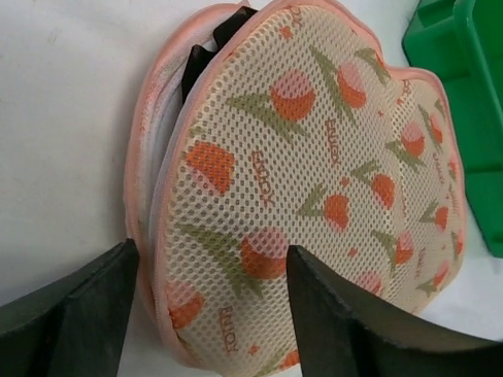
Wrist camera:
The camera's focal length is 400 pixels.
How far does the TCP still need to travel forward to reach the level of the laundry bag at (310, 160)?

5.0 cm.

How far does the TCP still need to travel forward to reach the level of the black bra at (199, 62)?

6.7 cm.

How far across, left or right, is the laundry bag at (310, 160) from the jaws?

4.3 cm to the right.

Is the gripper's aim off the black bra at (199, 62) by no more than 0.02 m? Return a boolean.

False

